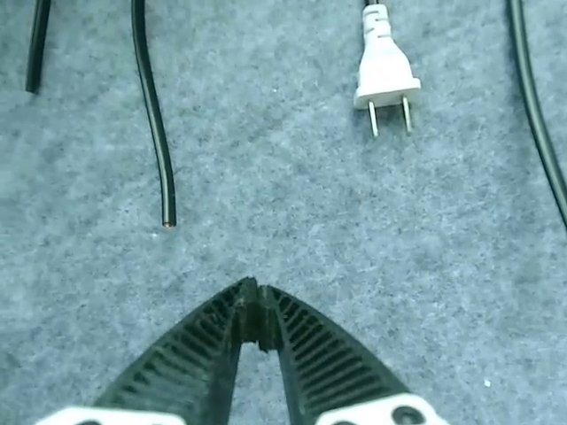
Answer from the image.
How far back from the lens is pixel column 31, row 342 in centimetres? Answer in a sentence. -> Pixel column 31, row 342 sits about 16.8 cm away.
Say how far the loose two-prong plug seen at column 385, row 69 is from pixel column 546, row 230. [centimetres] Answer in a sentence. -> They're about 8.6 cm apart.
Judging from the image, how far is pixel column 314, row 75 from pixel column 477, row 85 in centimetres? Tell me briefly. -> Best guess: 6.5 cm.
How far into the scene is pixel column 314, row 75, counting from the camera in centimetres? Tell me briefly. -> About 16.5 cm from the camera.
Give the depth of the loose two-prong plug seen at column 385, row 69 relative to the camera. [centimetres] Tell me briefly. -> Looks like 15.1 cm.
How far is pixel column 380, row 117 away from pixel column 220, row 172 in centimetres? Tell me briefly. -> Roughly 6.9 cm.
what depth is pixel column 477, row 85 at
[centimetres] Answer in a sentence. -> The depth is 15.8 cm.
